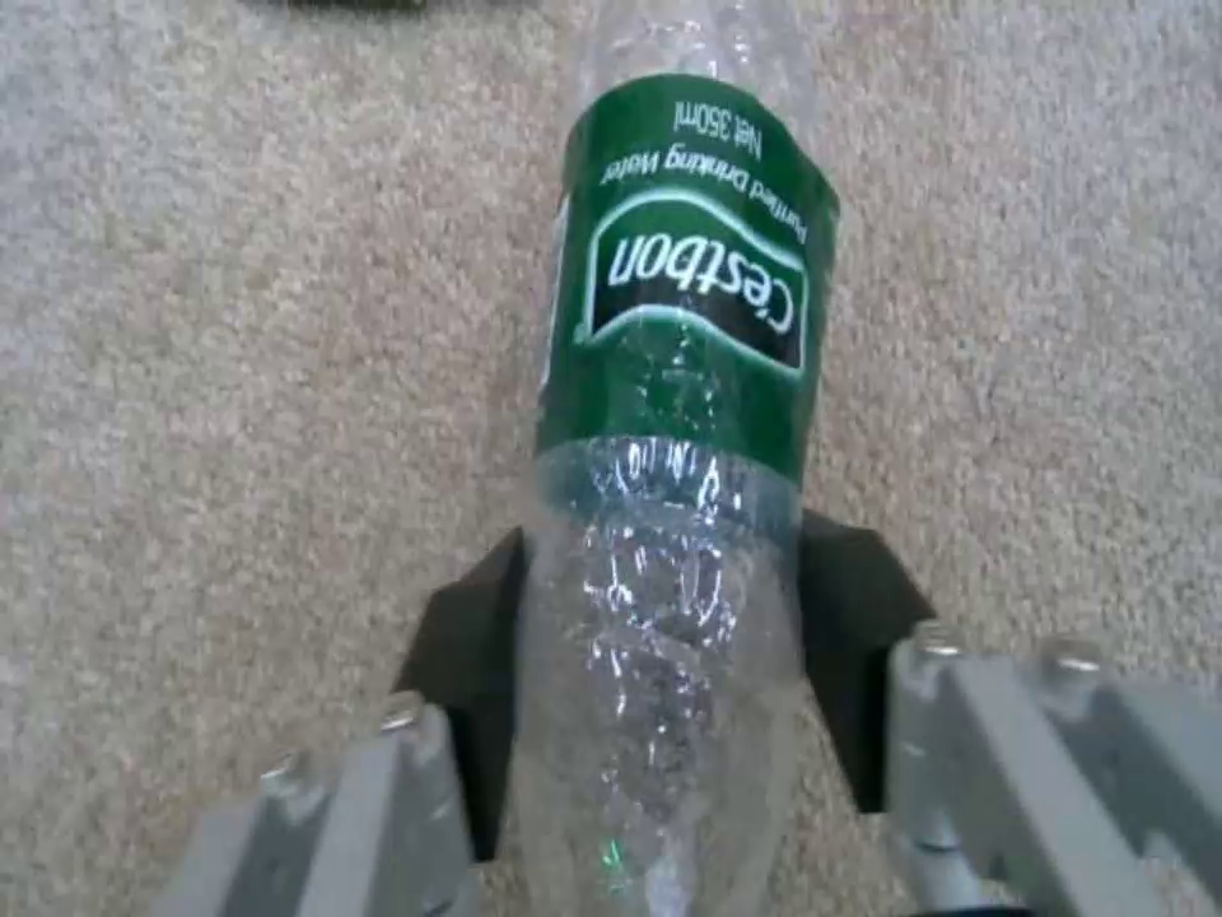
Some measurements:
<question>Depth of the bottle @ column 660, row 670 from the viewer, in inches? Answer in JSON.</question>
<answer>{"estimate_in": 3.6}</answer>
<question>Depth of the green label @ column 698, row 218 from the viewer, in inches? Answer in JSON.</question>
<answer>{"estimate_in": 3.9}</answer>
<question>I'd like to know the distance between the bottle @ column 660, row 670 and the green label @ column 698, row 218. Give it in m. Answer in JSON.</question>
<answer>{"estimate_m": 0.053}</answer>
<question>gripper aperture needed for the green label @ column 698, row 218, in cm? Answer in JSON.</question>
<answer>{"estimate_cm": 4.8}</answer>
